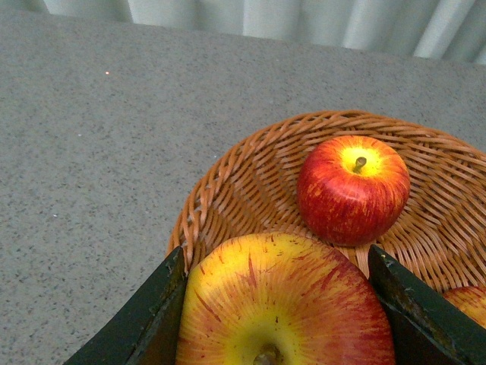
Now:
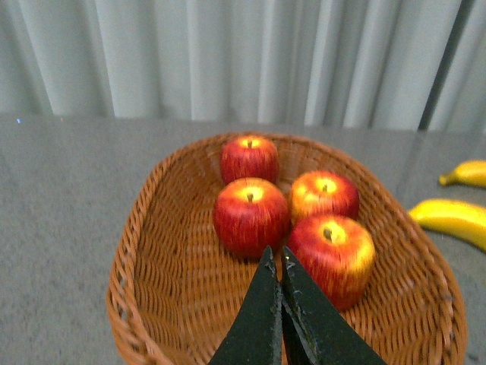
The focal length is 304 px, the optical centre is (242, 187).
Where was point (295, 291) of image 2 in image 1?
on the gripper
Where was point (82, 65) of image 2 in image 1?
out of view
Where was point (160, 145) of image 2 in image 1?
[196, 86]
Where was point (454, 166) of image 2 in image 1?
out of view
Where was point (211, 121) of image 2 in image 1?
[271, 36]
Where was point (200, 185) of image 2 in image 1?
[259, 206]
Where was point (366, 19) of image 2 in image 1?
out of view
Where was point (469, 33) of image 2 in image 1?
out of view
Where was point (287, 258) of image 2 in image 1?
on the gripper
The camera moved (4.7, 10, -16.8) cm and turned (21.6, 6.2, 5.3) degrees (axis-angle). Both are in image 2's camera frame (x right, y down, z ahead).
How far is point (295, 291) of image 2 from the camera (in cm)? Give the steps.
Same point in image 1: it moves with the camera, so can't triangulate
Depth ≈ 7.4 cm
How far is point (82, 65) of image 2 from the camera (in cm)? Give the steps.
Same point in image 1: out of view, so can't triangulate
Depth ≈ 62.1 cm
